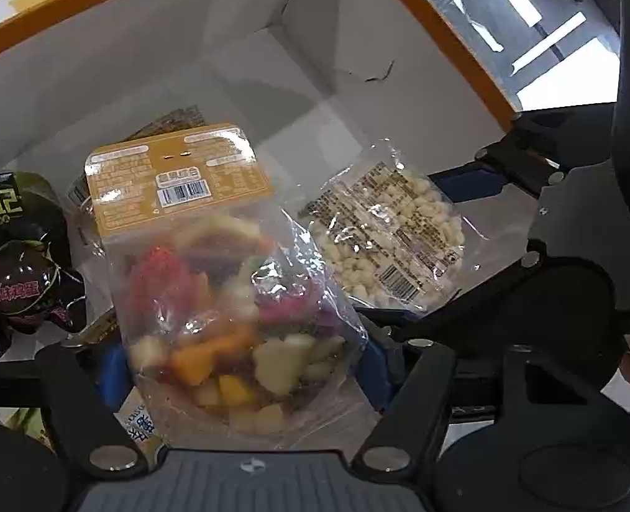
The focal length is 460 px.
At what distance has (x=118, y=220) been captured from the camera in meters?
0.144

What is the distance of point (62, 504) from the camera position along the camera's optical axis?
0.156 ft

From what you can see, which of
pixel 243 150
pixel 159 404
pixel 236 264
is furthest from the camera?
pixel 243 150

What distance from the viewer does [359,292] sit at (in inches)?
8.27

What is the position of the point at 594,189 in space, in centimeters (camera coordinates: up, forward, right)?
(2.1, 14.4, 10.1)

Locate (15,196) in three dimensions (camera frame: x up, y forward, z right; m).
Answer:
(0.028, 0.201, -0.152)

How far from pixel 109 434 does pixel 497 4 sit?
2.052 m

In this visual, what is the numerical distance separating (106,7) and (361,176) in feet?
0.474

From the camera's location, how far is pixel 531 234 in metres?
0.151

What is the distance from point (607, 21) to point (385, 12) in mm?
1999

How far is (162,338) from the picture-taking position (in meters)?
0.114

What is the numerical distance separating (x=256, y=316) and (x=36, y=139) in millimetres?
186

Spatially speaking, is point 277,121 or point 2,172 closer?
point 2,172

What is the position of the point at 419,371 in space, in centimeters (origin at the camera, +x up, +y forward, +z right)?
(-2.4, 9.2, 2.2)

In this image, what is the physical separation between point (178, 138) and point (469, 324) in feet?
0.410

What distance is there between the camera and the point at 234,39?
287mm

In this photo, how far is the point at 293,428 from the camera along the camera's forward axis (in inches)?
4.80

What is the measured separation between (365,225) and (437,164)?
0.321 ft

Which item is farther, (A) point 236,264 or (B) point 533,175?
(B) point 533,175

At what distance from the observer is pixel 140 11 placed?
18.4 centimetres

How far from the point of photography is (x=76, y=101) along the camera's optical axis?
21.5 centimetres

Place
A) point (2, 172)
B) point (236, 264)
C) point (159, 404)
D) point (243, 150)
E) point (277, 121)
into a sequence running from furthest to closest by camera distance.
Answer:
point (277, 121)
point (2, 172)
point (243, 150)
point (236, 264)
point (159, 404)

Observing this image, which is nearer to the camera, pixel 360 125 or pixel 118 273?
pixel 118 273
